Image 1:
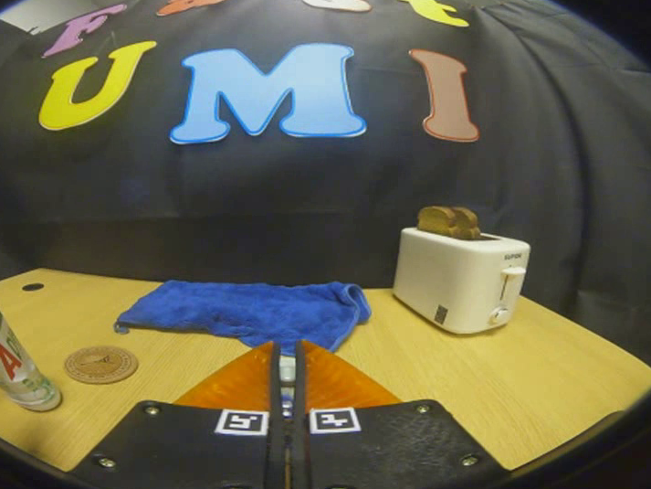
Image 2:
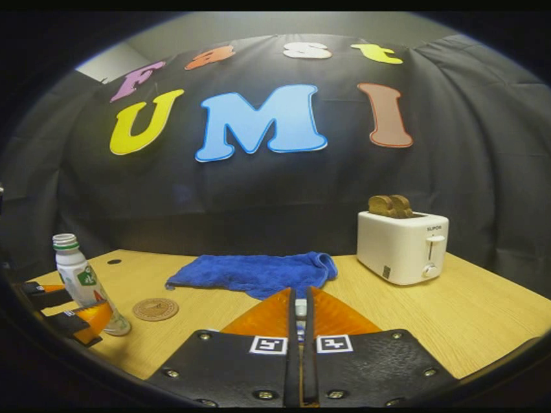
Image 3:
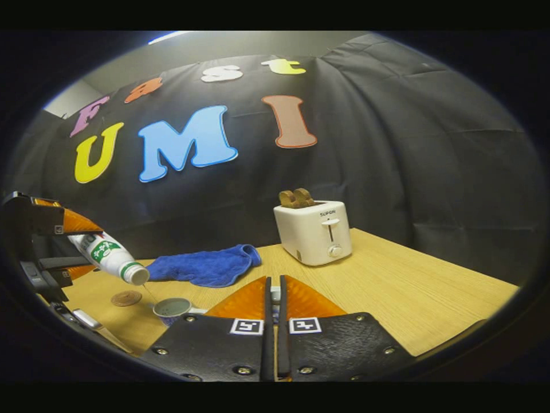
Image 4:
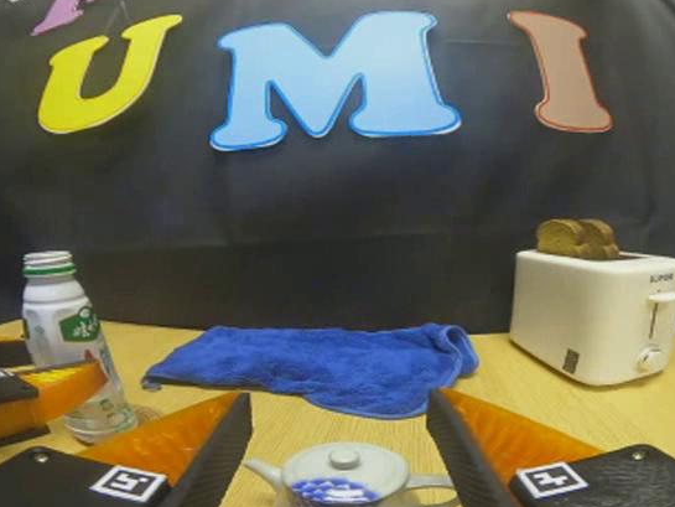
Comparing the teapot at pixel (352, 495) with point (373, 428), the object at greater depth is point (373, 428).
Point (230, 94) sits 18.7 inches from the camera.
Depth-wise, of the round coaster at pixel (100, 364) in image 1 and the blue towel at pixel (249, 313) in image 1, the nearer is the round coaster.
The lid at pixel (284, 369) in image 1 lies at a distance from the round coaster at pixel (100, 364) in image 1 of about 10.4 inches.
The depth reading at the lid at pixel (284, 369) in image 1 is 4.3 inches.
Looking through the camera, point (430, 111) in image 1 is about 17.9 inches away.
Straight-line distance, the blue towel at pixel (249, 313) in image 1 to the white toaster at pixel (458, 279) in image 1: 11.6 inches.
